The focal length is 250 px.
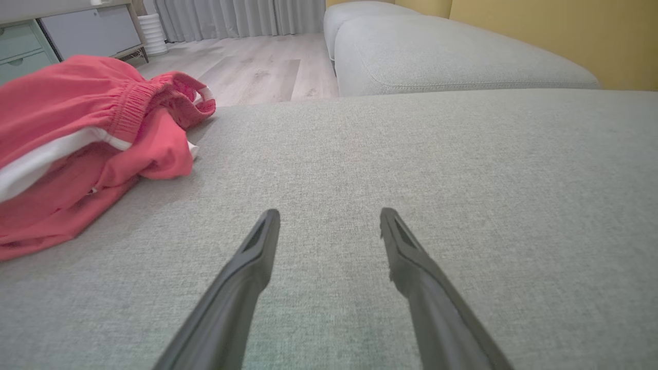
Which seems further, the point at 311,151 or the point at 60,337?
the point at 311,151

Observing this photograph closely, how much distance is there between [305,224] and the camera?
6.66 inches

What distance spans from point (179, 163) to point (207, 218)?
5.3 centimetres

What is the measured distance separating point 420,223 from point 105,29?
274.5 centimetres

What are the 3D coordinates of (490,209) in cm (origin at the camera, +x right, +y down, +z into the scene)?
(10.9, 0.9, 16.9)

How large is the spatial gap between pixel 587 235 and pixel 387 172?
0.437 feet

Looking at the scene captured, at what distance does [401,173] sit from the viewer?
0.201m

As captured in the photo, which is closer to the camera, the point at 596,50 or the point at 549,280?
the point at 549,280

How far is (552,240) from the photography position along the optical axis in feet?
0.488

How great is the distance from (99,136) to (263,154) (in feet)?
0.395

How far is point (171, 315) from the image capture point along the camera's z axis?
0.432 feet

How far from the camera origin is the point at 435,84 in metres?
0.520

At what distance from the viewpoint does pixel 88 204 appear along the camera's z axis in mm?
185

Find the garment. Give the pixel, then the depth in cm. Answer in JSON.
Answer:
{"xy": [76, 144], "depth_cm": 15.8}

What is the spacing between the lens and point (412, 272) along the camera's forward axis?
7.7cm

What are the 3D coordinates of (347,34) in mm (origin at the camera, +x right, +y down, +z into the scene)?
(77, -707, 1081)

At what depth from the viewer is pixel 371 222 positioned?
6.60 inches

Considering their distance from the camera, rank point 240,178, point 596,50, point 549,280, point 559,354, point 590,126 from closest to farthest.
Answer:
point 559,354 < point 549,280 < point 240,178 < point 590,126 < point 596,50
